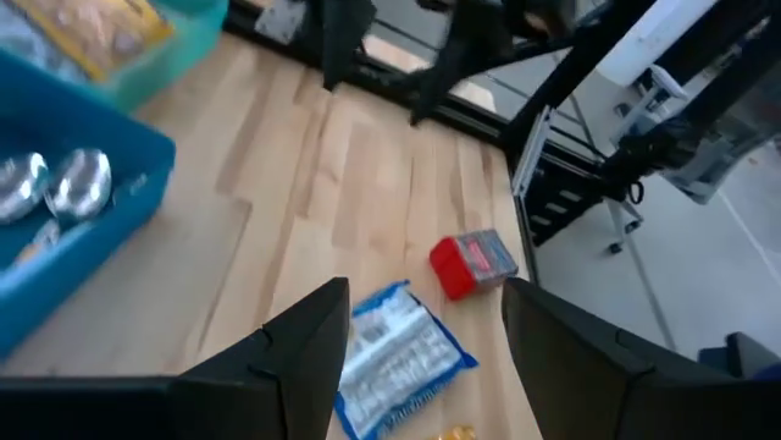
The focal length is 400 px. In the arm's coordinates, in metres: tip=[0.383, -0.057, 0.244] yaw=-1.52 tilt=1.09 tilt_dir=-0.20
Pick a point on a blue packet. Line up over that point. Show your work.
Blue packet: at (397, 355)
Going straight down, the gripper lands: below the picture
Error right in the picture ≈ 0.094 m
Error up in the picture ≈ 0.074 m
Picture right, in the arm's axes = (cos(yaw), sin(yaw)) = (cos(-1.52), sin(-1.52)) = (0.051, -0.999)
Picture up, in the arm's axes = (-sin(yaw), cos(yaw)) = (0.999, 0.051)
Move = error right × picture right + error up × picture up = 0.094 × (0.051, -0.999) + 0.074 × (0.999, 0.051) = (0.079, -0.090) m
New position = tip + move = (0.383, -0.057) + (0.079, -0.090) = (0.462, -0.147) m
Length of the move = √(0.079² + (-0.090)²) = 0.120 m
Lined up before moving (within 0.02 m)? 0.120 ≥ 0.02, so no
